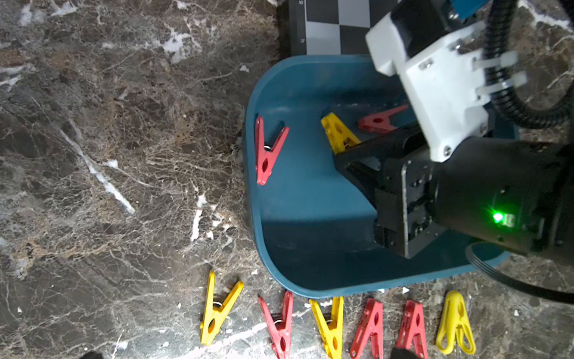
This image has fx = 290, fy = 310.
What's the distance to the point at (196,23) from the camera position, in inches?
That's 10.3 inches.
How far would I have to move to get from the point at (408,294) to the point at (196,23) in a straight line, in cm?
~32.4 centimeters
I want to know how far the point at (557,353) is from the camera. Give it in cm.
38.1 centimeters from the camera.
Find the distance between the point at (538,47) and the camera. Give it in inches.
The camera is 16.4 inches from the point at (538,47).
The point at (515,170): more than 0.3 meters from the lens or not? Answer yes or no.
No
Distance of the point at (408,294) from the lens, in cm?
I'd estimate 31.7 centimeters.
